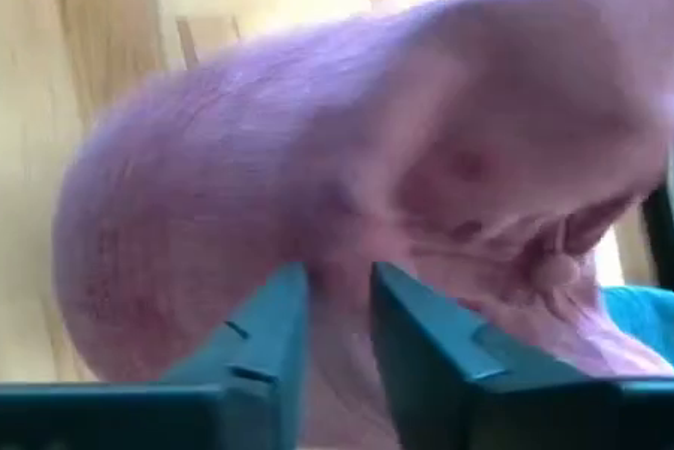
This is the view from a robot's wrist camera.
Is the pink hat located at 380,165 higher or lower than the gripper's aim point in the wrist camera, and by what distance? Tell me briefly.
Approximately 0.027 m up.
For alignment with the pink hat located at 380,165, what lateral step should the arm take? Tell me briefly.
Around 0.007 m to the right.
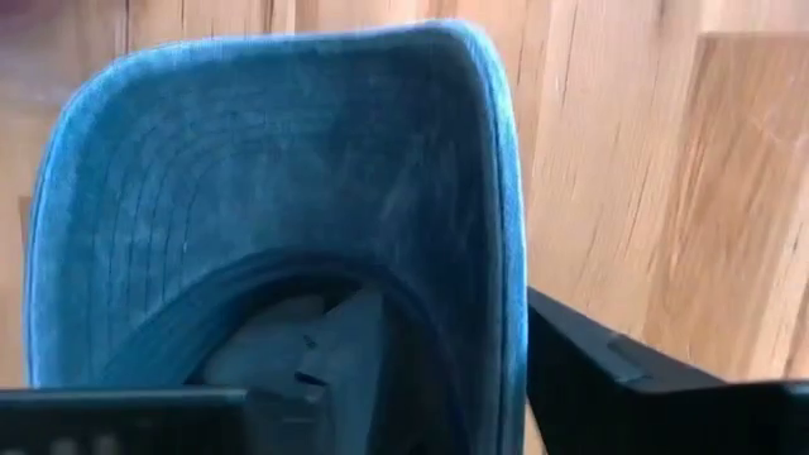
Is the blue denim cap located at 267,190 higher or lower than the gripper's aim point in the wrist camera, and by what distance? Tell me briefly.
Approximately 0.019 m up.
For alignment with the blue denim cap located at 267,190, what lateral step should the arm take? Tell me briefly.
Around 0.059 m to the left.
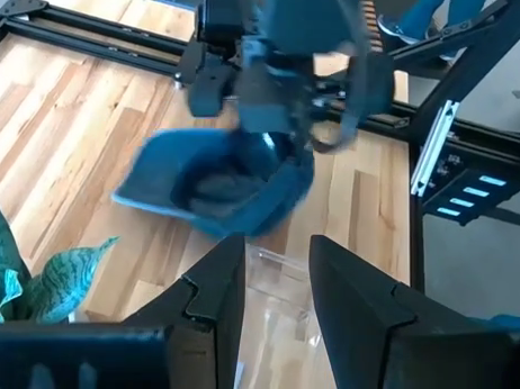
For alignment with the hat located at 216,187, what lateral step should the arm take? Tell me briefly.
Around 0.060 m to the left.
